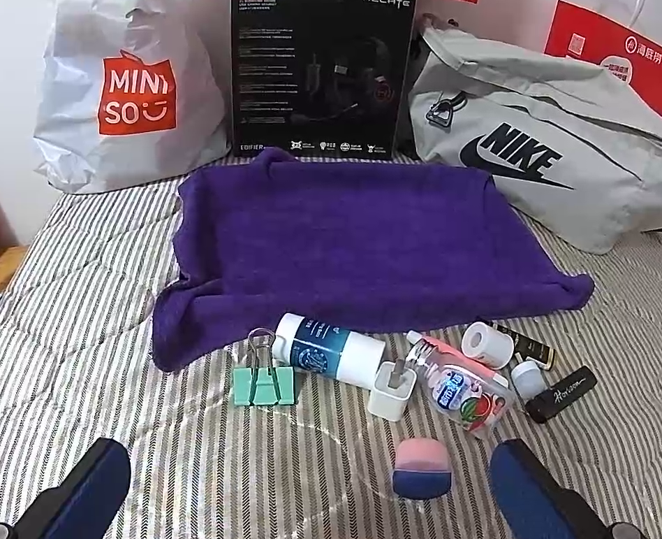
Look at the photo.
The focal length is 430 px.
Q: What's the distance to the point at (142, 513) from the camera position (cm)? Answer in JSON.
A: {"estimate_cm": 21.5}
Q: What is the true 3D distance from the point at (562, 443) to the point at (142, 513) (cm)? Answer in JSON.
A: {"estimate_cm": 30.1}
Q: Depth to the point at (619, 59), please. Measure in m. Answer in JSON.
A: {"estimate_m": 0.461}
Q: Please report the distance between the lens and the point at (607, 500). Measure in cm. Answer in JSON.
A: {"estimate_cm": 23.4}
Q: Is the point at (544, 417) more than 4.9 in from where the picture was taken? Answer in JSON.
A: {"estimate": true}
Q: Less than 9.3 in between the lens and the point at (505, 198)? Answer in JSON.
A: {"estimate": false}
